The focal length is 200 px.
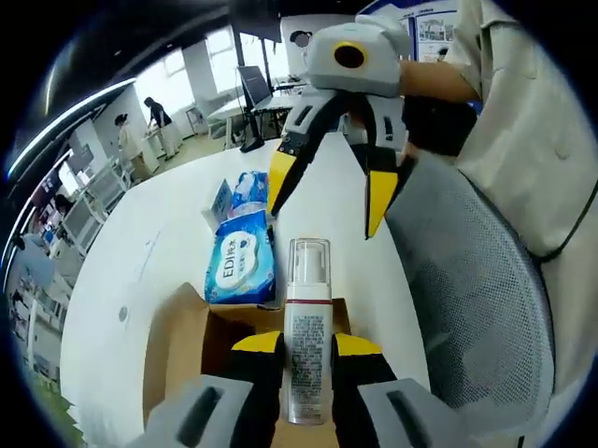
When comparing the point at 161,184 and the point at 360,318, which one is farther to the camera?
the point at 161,184

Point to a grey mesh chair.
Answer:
(476, 308)

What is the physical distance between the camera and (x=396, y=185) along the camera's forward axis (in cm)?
12.6

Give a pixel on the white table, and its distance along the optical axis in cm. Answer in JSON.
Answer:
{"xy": [159, 244], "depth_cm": 41.0}

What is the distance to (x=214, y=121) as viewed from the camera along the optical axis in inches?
69.89

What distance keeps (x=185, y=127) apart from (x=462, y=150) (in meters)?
4.904

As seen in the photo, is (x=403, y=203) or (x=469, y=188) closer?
(x=469, y=188)

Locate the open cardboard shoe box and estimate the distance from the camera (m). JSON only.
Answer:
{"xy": [182, 334], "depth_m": 0.215}

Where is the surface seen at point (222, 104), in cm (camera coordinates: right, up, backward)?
(-178.2, 290.7, -307.5)

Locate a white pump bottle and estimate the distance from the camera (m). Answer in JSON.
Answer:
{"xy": [306, 343], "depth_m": 0.094}

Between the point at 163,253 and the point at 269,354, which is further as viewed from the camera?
the point at 163,253

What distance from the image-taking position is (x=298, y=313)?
101 mm

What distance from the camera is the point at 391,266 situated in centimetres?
30.4

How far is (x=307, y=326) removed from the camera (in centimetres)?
9.8

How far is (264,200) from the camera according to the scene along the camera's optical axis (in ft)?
1.290

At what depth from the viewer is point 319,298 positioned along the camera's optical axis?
0.106 metres

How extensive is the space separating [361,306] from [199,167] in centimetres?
74.9

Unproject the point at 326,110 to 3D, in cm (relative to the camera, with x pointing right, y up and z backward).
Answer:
(1.6, 11.2, -13.9)

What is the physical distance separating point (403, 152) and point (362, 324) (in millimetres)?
224

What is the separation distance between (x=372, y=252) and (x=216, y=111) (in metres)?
2.328

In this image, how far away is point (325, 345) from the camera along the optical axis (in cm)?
9.4
